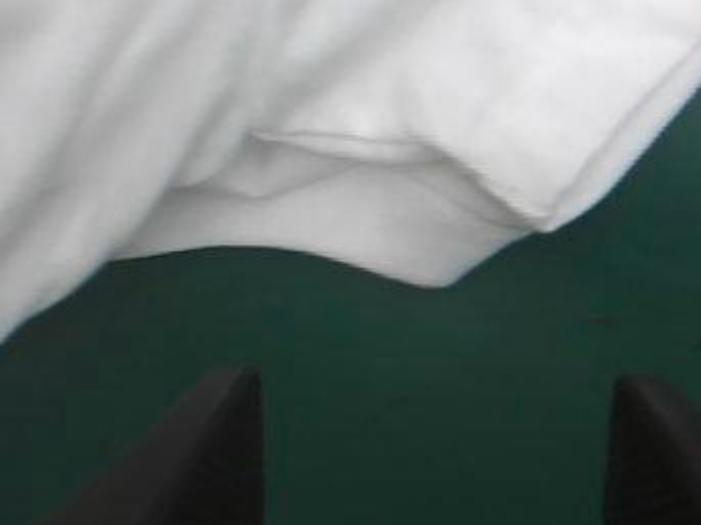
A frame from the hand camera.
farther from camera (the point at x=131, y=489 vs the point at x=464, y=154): The point at x=464, y=154
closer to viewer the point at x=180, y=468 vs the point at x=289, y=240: The point at x=180, y=468
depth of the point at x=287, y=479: 22.2 centimetres
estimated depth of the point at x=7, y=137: 20.1 centimetres
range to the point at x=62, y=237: 20.2 centimetres
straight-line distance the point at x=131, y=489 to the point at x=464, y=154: 10.9 centimetres
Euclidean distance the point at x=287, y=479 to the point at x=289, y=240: 5.3 centimetres
